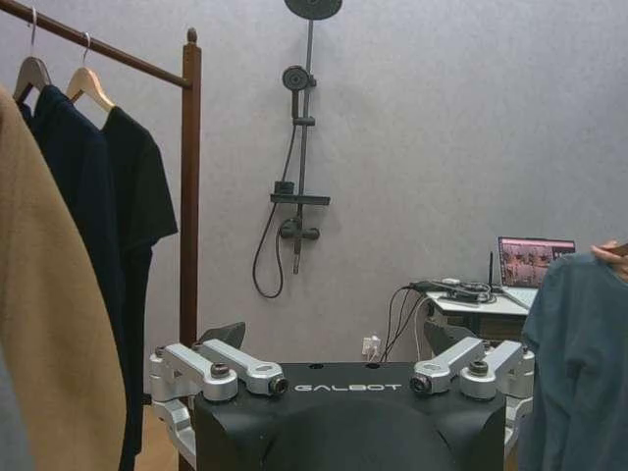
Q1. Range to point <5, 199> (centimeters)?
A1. around 45.6 centimeters

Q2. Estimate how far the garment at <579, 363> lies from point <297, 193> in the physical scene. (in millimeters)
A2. around 1331 millimeters

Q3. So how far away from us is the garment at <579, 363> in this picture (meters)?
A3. around 0.817 meters

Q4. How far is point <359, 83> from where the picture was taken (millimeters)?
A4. around 1838 millimeters

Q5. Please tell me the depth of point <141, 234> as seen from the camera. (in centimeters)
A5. around 69.2 centimeters

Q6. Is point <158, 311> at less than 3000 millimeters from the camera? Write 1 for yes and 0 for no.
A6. 1

